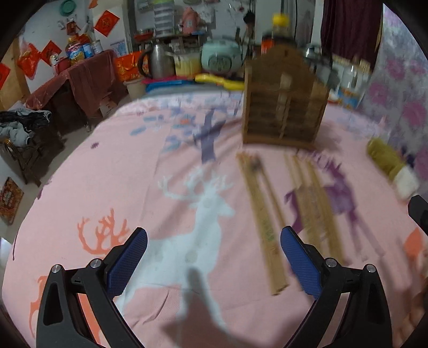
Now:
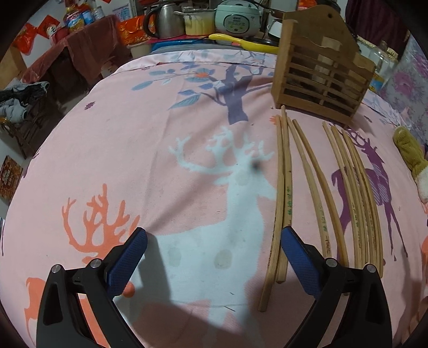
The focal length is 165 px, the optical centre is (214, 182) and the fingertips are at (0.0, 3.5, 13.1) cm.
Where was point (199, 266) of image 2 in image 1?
[174, 261]
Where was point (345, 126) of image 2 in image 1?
[309, 150]
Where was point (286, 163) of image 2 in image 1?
[245, 189]
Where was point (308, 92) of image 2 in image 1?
[268, 129]
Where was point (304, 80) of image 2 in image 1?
[263, 120]
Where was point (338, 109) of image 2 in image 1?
[298, 139]
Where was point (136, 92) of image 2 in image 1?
[133, 137]
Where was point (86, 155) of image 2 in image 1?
[95, 186]
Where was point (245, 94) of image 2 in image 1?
[218, 137]
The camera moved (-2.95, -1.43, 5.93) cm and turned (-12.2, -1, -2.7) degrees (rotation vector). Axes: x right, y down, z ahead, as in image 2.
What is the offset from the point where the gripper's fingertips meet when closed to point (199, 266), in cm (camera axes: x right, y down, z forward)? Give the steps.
Same point in image 1: (174, 261)
Lens distortion: significant, but it mostly cancels in the depth
Without the rotation = (174, 261) rotated by (12.2, 1, 2.7) degrees = (177, 219)
Disparity in y = 219 - 266 = -47 px
Pixels from centre = 219 - 182 = 37 px
Depth = (focal length * move down - pixels from centre * move ahead) / disparity = (165 * (-1.43) - 37 * 5.93) / (-47) = (-235.95 - 219.41) / (-47) = -455.36 / (-47) = 9.7 cm
Right of the camera ≈ -1.0 cm
Down from the camera ≈ 5.5 cm
Offset = (right, down, depth) - fingertips = (-1.0, 5.5, 9.7) - (0.0, 3.5, 13.1) = (-1.0, 2.0, -3.4) cm
Between the fingers? maybe
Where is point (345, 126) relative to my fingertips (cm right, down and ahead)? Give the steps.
Same point in image 1: (309, 150)
Lens distortion: too large to triangulate
Depth ≈ 20.1 cm
Right of the camera ≈ 22.1 cm
Down from the camera ≈ -9.5 cm
Offset = (right, down, depth) - fingertips = (22.1, -9.5, 20.1) - (0.0, 3.5, 13.1) = (22.1, -13.0, 7.0) cm
Between the fingers? no
